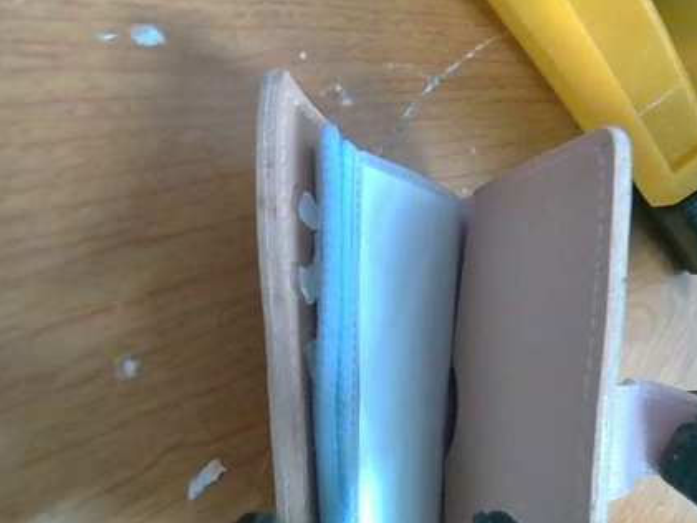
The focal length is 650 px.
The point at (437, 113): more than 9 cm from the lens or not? yes
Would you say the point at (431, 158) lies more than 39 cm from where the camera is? no
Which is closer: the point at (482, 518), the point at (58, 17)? point at (482, 518)
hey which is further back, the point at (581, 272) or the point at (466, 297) point at (466, 297)
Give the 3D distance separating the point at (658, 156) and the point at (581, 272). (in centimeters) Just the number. 12.2
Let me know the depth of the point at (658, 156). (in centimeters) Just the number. 20.7
